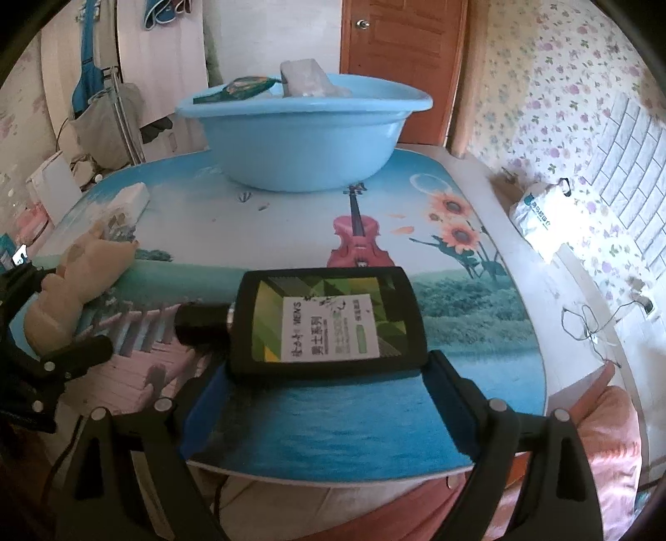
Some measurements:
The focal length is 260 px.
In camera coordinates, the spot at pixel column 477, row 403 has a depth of 67 millimetres.
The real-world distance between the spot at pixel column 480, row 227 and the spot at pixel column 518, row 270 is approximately 992 millimetres.
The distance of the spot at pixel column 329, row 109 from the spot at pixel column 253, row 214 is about 110 millimetres.
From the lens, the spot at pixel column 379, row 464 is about 92 millimetres away.
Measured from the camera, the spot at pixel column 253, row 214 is 203 millimetres away.
